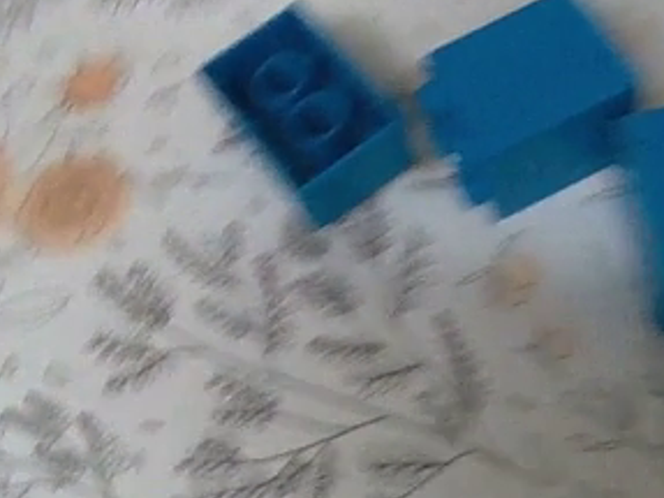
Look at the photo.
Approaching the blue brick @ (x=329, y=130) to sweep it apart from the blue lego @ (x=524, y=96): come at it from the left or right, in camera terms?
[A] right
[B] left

A

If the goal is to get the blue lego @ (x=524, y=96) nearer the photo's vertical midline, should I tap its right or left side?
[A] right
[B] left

A

